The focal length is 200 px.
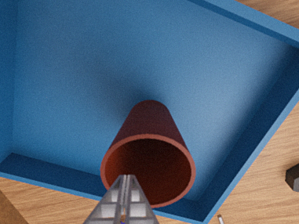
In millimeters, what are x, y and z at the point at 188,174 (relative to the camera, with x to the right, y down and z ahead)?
(28, 45, 139)

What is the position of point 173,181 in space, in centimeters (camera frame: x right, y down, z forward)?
(2.0, 5.6, 15.4)

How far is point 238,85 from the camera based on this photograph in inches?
7.71

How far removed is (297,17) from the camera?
0.173 meters

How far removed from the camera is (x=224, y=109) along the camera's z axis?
206 mm

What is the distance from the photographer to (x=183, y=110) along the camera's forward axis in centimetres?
20.8

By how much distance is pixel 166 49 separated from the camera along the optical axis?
0.184m

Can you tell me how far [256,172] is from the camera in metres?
0.244

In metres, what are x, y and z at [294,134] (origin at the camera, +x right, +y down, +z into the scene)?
(0.166, 0.027, 0.221)

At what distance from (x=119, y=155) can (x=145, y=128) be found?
0.050 metres

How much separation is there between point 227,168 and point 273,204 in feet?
0.379

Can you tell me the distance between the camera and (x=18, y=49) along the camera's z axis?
7.34 inches

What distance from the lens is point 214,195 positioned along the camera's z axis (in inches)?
9.01

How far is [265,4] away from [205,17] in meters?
0.052

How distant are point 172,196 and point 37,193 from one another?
0.212 meters

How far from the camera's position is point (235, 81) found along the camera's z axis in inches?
7.65
